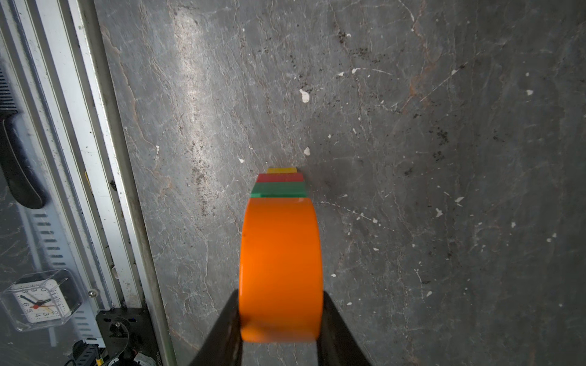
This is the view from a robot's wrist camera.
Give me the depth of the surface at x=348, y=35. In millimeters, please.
188mm
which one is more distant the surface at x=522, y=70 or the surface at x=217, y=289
The surface at x=217, y=289
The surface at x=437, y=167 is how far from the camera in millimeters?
222mm
